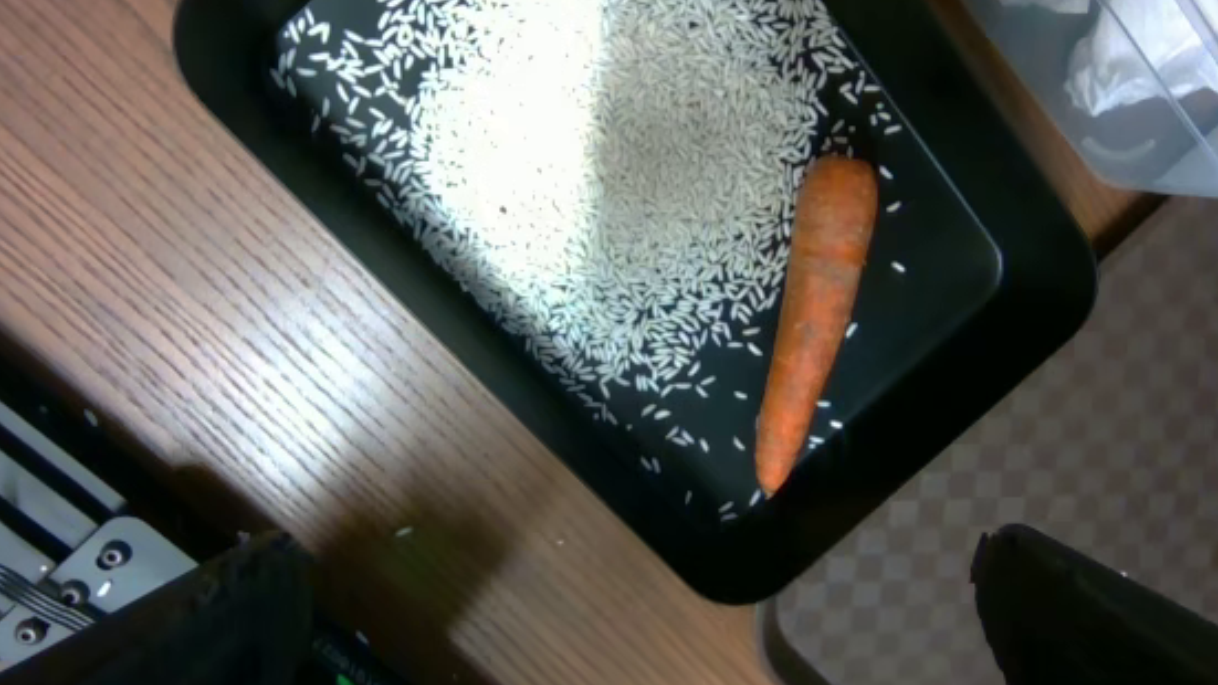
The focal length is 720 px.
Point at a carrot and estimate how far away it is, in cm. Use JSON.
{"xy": [836, 213], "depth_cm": 24.8}
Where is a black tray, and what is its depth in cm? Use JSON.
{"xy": [964, 321], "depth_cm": 29.1}
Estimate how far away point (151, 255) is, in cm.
24.9
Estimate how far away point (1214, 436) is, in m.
0.319
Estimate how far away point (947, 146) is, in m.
0.269
